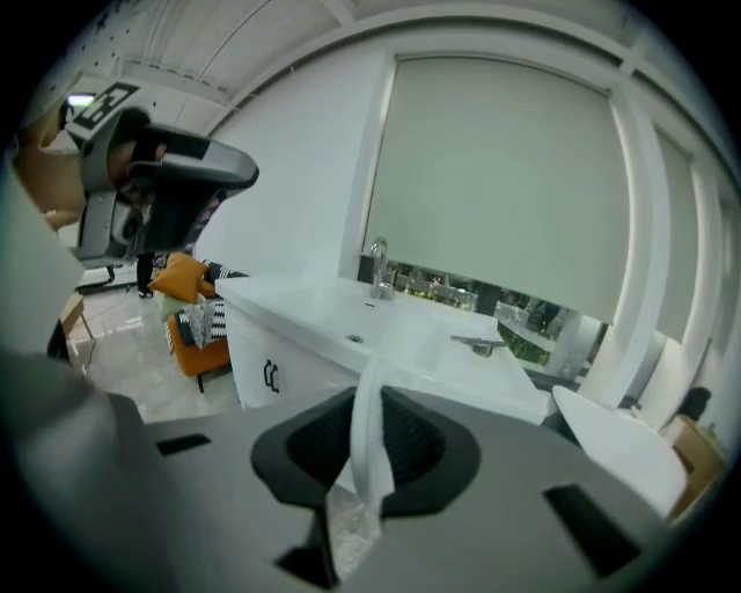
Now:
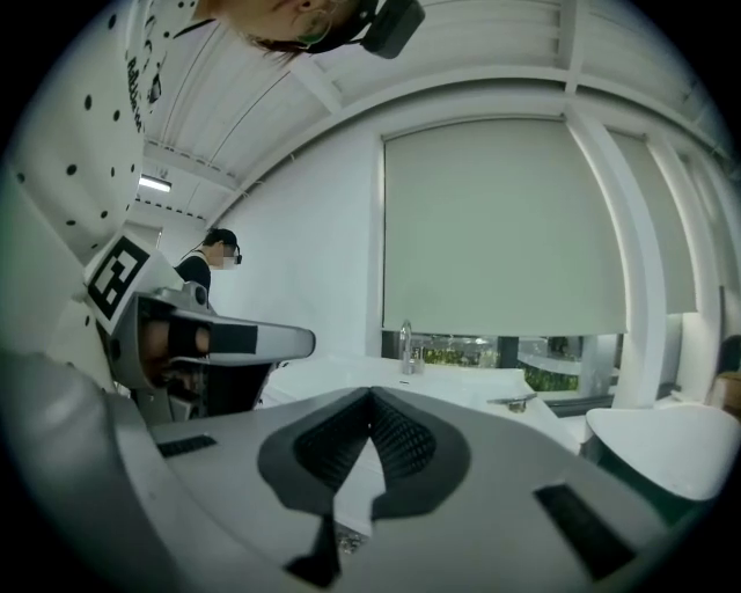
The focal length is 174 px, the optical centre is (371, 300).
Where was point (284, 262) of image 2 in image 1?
[268, 177]
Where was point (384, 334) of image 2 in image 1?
[363, 259]
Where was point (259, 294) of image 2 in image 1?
[241, 213]
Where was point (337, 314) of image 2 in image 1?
[315, 232]
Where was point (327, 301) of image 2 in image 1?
[306, 218]
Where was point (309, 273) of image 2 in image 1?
[292, 189]
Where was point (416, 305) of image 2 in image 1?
[400, 233]
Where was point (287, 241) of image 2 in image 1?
[274, 155]
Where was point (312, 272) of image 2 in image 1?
[294, 187]
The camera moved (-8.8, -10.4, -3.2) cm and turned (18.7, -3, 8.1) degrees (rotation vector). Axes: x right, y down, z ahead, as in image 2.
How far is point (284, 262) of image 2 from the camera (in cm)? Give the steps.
Same point in image 1: (268, 177)
Lens distortion: too large to triangulate
Estimated depth ≈ 128.8 cm
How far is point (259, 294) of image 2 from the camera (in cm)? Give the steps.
Same point in image 1: (241, 213)
Lens distortion: too large to triangulate
Estimated depth ≈ 142.6 cm
